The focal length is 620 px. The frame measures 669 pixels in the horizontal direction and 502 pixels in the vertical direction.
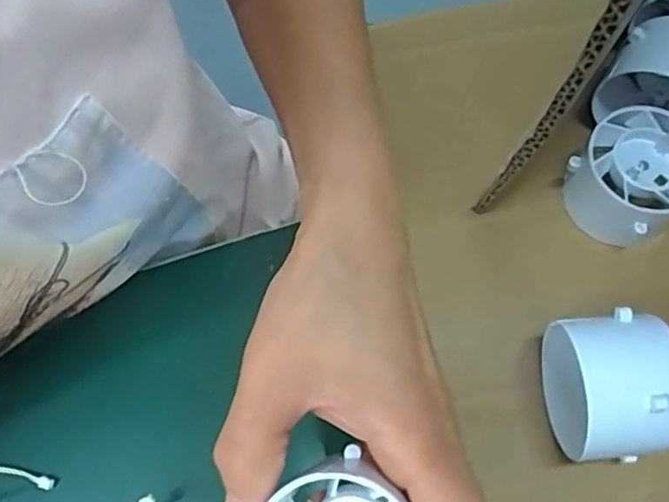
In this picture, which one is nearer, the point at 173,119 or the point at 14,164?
the point at 14,164

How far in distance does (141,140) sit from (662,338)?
0.617 ft

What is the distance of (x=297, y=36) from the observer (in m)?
0.248

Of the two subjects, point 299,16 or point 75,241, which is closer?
point 75,241

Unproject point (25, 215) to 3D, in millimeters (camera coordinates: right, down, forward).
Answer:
(-92, -11, 193)

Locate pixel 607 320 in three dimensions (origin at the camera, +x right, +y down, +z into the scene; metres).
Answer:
(0.097, 0.025, 0.216)

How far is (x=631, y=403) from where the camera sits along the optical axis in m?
0.196

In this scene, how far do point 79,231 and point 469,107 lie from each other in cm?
23.5

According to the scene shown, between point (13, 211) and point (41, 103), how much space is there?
37 millimetres

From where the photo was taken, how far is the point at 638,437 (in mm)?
202

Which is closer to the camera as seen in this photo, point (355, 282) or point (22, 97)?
point (22, 97)

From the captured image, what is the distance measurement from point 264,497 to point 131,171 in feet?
0.377

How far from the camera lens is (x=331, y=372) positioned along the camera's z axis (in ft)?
0.582

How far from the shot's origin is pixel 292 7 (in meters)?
0.254

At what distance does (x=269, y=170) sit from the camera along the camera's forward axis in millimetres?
430

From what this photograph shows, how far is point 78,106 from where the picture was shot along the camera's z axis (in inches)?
7.06

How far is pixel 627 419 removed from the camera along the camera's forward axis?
0.198 m

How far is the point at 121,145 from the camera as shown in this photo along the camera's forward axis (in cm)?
20.7

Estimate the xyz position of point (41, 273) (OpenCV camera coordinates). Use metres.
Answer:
(-0.098, 0.008, 0.216)

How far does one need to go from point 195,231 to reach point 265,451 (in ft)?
0.462

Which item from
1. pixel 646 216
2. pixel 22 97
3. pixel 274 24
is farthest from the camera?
pixel 274 24

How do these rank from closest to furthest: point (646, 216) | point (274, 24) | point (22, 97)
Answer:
point (22, 97), point (646, 216), point (274, 24)

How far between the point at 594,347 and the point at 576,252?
0.069 meters
